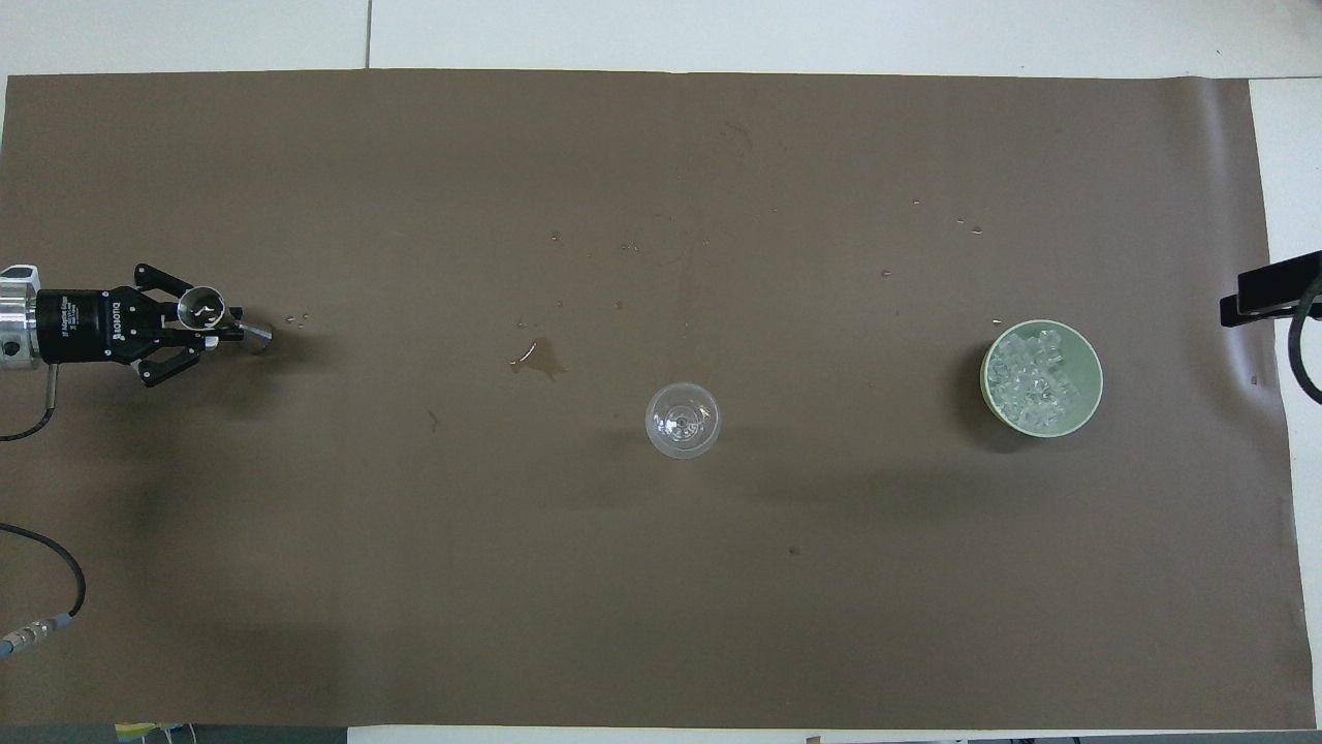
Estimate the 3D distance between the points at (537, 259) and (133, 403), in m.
0.51
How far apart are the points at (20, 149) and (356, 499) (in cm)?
62.3
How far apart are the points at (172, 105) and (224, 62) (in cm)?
8.5
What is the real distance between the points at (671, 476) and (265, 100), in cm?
69.5
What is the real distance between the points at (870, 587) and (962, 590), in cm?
10.7
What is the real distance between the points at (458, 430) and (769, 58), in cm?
61.1
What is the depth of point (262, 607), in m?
0.82
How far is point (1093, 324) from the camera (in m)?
0.86
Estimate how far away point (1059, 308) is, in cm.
86.3
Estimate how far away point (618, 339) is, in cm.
86.1
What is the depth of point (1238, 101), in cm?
89.0
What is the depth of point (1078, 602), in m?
0.83
